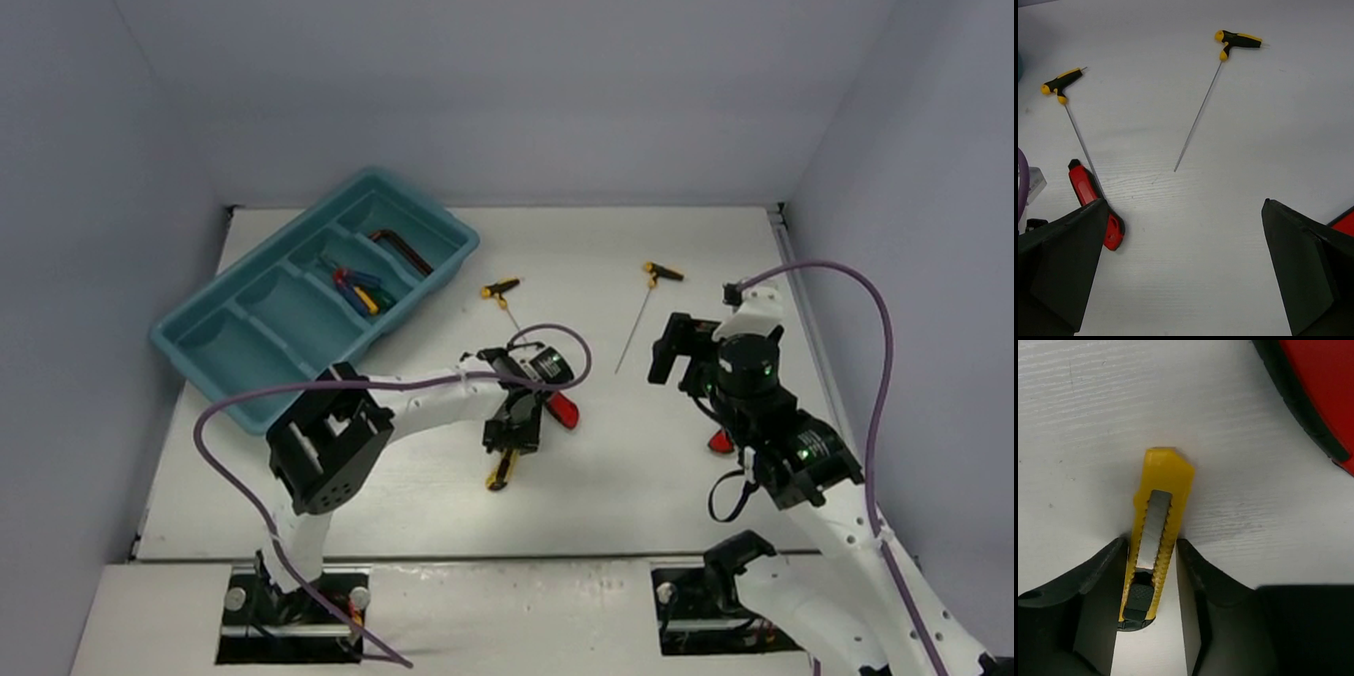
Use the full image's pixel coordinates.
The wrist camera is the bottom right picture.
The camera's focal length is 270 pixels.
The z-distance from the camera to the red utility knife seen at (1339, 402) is 9 cm.
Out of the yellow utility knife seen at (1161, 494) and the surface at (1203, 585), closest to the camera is the surface at (1203, 585).
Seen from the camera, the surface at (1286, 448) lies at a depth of 12 cm.
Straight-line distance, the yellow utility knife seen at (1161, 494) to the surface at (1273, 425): 5 cm.
